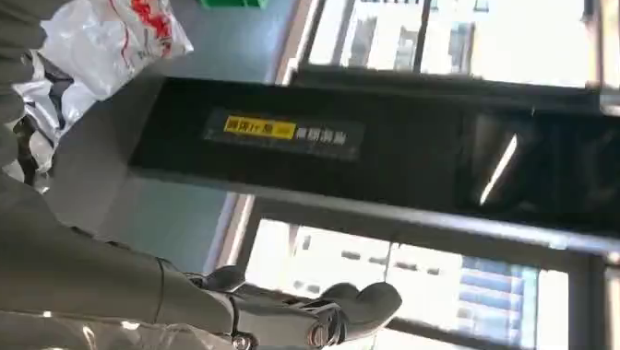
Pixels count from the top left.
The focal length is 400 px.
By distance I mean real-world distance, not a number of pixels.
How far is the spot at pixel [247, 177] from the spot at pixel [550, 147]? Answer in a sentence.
distance from the spot at pixel [247, 177] to the spot at pixel [550, 147] is roughly 0.346 metres
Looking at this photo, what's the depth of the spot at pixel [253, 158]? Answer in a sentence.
By my estimate, the spot at pixel [253, 158] is 0.503 metres from the camera.
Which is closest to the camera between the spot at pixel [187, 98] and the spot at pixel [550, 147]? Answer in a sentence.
The nearer to the camera, of the spot at pixel [187, 98] and the spot at pixel [550, 147], is the spot at pixel [550, 147].
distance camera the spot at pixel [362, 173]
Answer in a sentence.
Looking through the camera, the spot at pixel [362, 173] is about 0.480 metres away.
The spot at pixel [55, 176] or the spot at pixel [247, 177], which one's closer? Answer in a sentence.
The nearer to the camera, of the spot at pixel [247, 177] and the spot at pixel [55, 176], is the spot at pixel [55, 176].
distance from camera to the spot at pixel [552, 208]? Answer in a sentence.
The spot at pixel [552, 208] lies at roughly 0.435 metres from the camera.
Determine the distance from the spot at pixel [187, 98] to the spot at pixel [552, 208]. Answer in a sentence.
The 3D distance between the spot at pixel [187, 98] and the spot at pixel [552, 208] comes to 0.467 metres.
